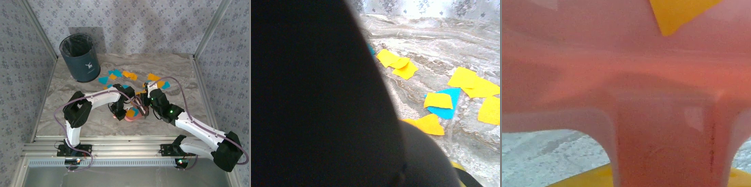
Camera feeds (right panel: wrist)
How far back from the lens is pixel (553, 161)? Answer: 14.1 cm
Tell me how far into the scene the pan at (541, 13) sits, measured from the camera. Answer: 8.5 cm
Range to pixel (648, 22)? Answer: 8.3 cm
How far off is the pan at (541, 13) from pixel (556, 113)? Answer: 4.0 cm
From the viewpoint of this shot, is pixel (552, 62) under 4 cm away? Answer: Nope
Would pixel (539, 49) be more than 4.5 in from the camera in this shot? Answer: Nope
